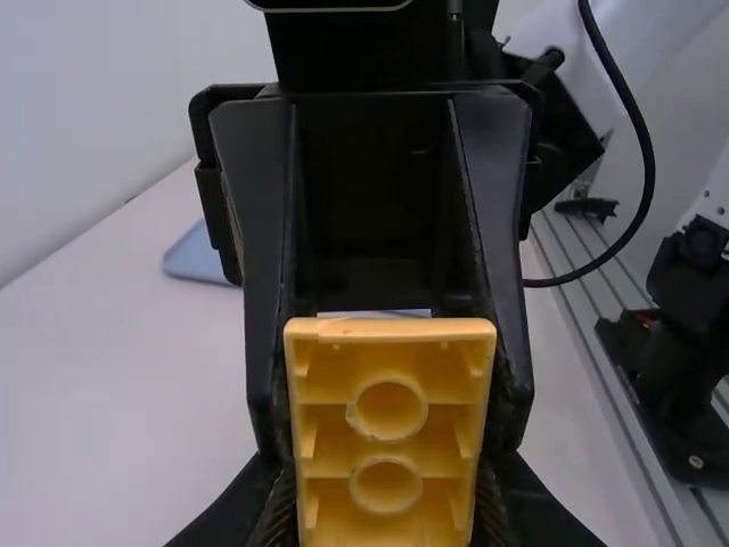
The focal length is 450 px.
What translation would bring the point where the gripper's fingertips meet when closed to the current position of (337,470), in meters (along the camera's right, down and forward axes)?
(-0.006, -0.003, -0.022)

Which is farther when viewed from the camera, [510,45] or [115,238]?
[115,238]

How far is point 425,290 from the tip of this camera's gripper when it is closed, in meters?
0.06

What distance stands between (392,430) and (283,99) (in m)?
0.08

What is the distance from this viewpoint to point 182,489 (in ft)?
1.08

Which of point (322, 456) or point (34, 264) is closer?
point (322, 456)

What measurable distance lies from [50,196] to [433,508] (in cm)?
68.2

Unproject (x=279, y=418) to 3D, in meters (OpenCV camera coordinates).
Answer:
(-0.014, 0.022, 0.068)

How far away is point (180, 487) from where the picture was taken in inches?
13.02

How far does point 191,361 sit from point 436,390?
420 mm

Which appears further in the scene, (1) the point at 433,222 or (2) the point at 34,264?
(2) the point at 34,264

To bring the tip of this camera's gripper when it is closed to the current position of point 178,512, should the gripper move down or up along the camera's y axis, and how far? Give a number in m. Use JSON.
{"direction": "down", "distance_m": 0.133}

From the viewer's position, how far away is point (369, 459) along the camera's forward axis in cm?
7.3

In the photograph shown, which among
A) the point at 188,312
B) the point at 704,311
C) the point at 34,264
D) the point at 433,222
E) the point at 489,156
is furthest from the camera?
the point at 34,264

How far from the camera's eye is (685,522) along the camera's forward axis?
0.35 metres

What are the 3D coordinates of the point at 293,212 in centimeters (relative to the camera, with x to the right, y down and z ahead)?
(-1.6, -1.3, 8.7)

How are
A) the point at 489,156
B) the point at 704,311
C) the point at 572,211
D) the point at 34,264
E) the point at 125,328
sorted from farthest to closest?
1. the point at 572,211
2. the point at 34,264
3. the point at 125,328
4. the point at 704,311
5. the point at 489,156

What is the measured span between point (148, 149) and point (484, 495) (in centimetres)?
85.4

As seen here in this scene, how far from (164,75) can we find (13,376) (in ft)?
1.93

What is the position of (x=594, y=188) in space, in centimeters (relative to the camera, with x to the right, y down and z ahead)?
(42.7, -17.4, 86.0)

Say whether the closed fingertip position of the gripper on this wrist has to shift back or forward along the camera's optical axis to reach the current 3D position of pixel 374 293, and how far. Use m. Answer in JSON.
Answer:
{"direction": "forward", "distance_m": 0.044}

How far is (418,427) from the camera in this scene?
0.07m

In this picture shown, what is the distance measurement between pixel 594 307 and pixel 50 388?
60.9 cm

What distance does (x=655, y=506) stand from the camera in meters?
0.36

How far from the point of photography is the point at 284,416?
0.227 feet

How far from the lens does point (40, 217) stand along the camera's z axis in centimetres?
56.8

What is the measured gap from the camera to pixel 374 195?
0.13m
